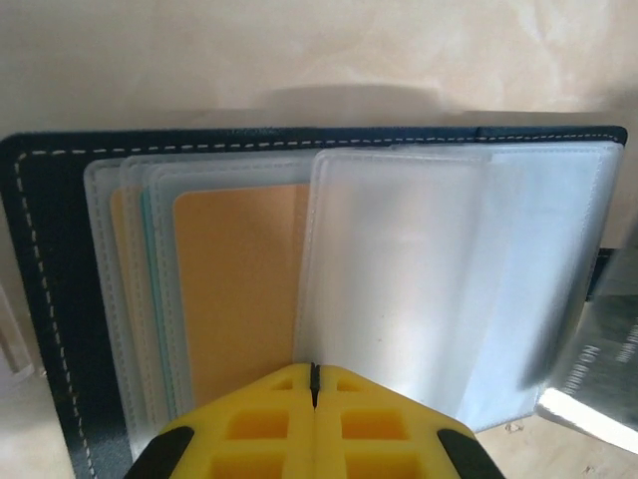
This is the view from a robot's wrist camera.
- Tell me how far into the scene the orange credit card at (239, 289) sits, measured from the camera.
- 8.4 centimeters
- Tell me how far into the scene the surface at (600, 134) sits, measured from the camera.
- 11.8 centimeters
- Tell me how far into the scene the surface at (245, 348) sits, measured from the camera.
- 8.9 centimeters
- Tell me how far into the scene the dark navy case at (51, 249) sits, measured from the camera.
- 7.0 centimeters
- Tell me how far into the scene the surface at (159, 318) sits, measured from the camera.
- 8.0 centimeters
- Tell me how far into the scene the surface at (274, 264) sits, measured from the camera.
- 8.5 centimeters
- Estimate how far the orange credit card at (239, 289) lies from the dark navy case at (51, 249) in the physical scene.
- 3.6 centimeters
